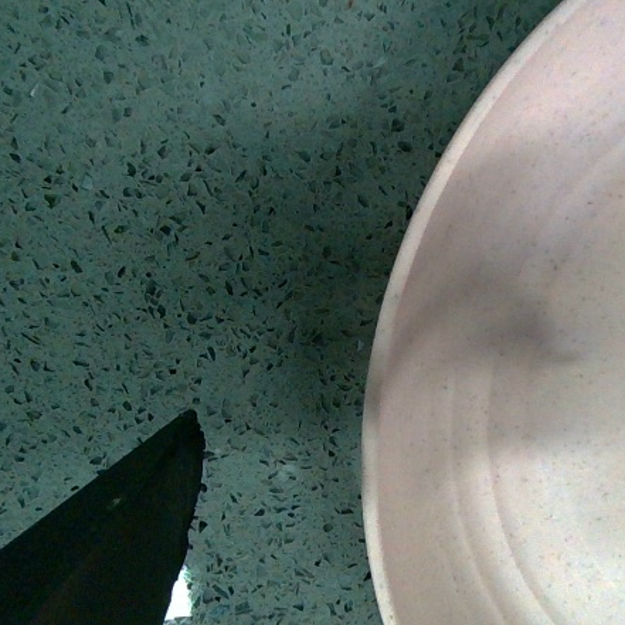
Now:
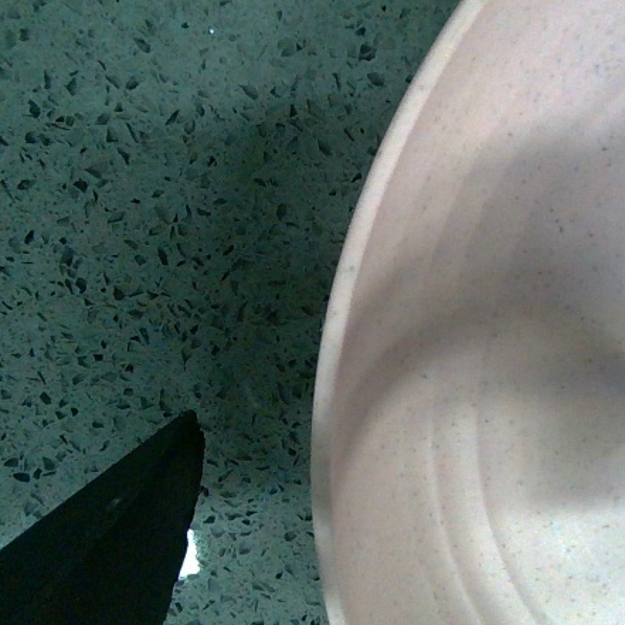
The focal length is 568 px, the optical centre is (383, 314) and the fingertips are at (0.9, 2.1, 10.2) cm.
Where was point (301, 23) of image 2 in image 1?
[345, 102]
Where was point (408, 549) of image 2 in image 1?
[431, 535]
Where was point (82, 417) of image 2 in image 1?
[157, 422]
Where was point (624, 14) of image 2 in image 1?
[601, 99]
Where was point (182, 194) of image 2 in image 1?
[246, 238]
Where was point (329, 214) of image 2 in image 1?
[366, 254]
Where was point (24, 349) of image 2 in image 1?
[112, 364]
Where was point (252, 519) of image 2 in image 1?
[296, 512]
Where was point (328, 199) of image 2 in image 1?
[365, 242]
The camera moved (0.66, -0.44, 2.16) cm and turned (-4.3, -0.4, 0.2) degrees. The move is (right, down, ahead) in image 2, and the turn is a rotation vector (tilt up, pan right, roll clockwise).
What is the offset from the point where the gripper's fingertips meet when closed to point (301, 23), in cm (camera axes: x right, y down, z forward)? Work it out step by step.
Same point in image 1: (345, 102)
Lens distortion: small
Corrected for the turn = (345, 102) rotated by (4.3, 0.4, -0.2) degrees = (347, 52)
Parallax in x = 347 - 301 = 46 px
Pixels from centre = 347 - 383 = -36 px
Depth = (focal length · move right - pixels from centre · move ahead) / parallax = (568 · 0.66 - (-36) · 2.16) / 46 = (374.88 - (-77.76)) / 46 = 452.64 / 46 = 9.8 cm
Right of the camera = (x - centre x) · depth / focal length = (301 - 383) · 9.8 / 568 = -1.4 cm
Down from the camera = (y - centre y) · depth / focal length = (23 - 314) · 9.8 / 568 = -5.0 cm
From the fingertips = (right, down, depth) - fingertips = (-1.4, -5.0, 9.8) - (0.9, 2.1, 10.2) = (-2.3, -7.1, -0.4) cm
Is that point where the fingertips would close? no
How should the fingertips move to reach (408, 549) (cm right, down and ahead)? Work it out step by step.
Same point in image 1: (431, 535)
Lens distortion: small
Corrected for the turn = (431, 535) rotated by (4.3, 0.4, -0.2) degrees = (434, 487)
Parallax in y = 487 - 549 = -62 px
Pixels from centre = 487 - 314 = 173 px
Depth = (focal length · move down - pixels from centre · move ahead) / parallax = (568 · (-0.44) - 173 · 2.16) / (-62) = (-249.92 - 373.68) / (-62) = -623.6 / (-62) = 10.1 cm
Right of the camera = (x - centre x) · depth / focal length = (408 - 383) · 10.1 / 568 = 0.4 cm
Down from the camera = (y - centre y) · depth / focal length = (549 - 314) · 10.1 / 568 = 4.2 cm
From the fingertips = (right, down, depth) - fingertips = (0.4, 4.2, 10.1) - (0.9, 2.1, 10.2) = (-0.5, 2.1, -0.1) cm
Is that point where the fingertips would close? maybe
